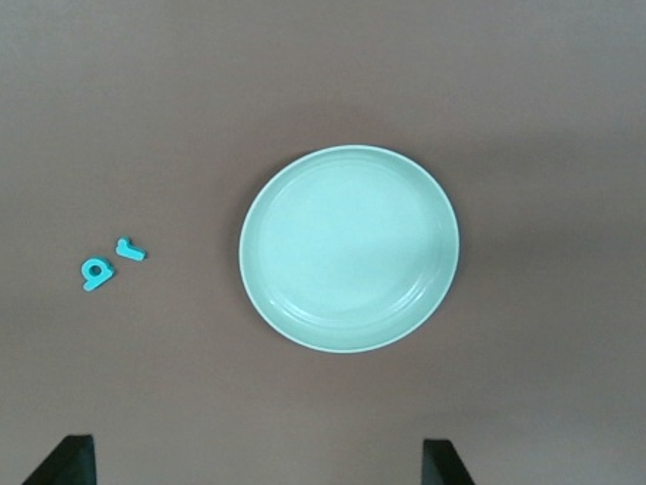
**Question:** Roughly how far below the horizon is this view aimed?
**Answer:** 71°

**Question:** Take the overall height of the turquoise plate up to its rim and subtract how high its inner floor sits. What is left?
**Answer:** 0.02 m

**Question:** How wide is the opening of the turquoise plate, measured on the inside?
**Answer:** 0.19 m

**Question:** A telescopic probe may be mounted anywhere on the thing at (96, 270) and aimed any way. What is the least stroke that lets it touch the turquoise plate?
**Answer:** 0.12 m

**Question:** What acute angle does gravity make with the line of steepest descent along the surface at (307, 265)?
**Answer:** 89°

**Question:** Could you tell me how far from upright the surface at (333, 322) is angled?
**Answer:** 67°

